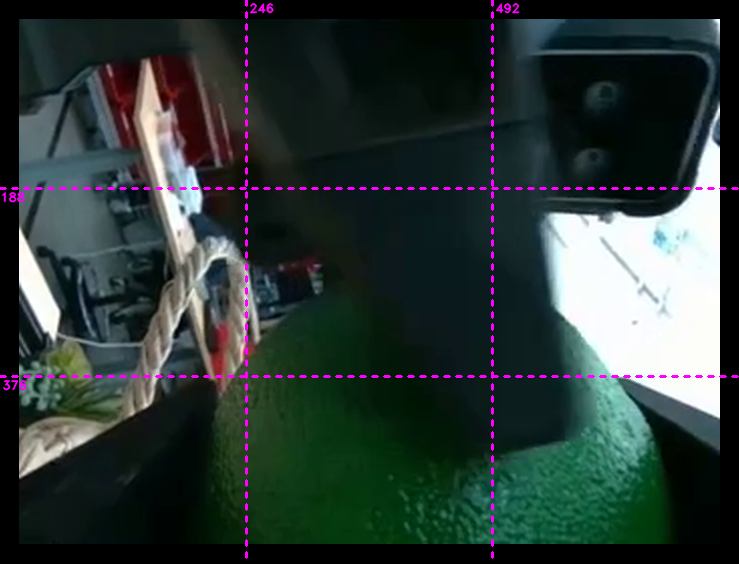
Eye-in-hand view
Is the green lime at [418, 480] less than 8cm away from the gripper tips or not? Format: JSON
{"result": true}
